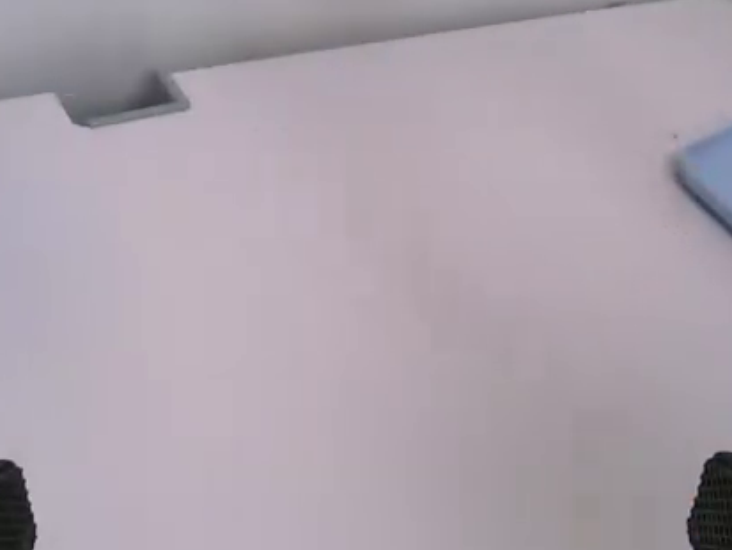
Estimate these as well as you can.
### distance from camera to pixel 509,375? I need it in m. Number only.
0.347

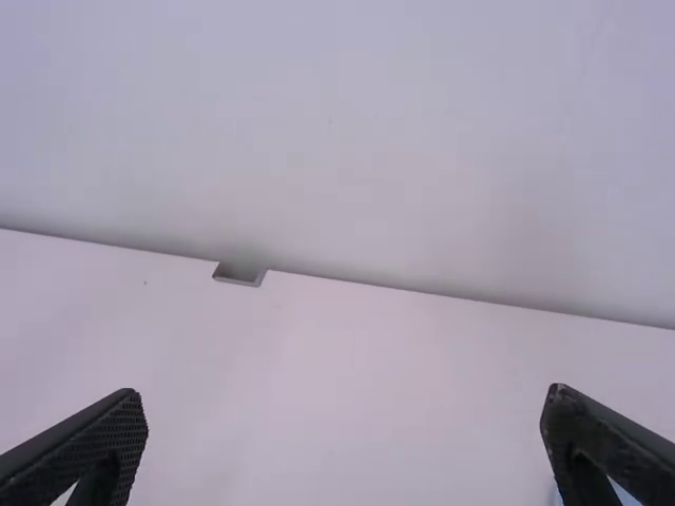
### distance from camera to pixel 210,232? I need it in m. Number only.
0.539

